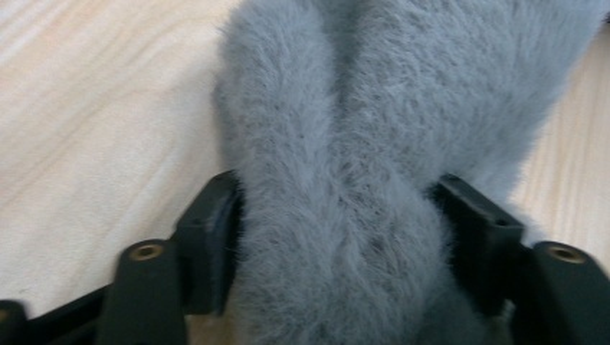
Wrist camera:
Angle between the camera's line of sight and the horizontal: 68 deg
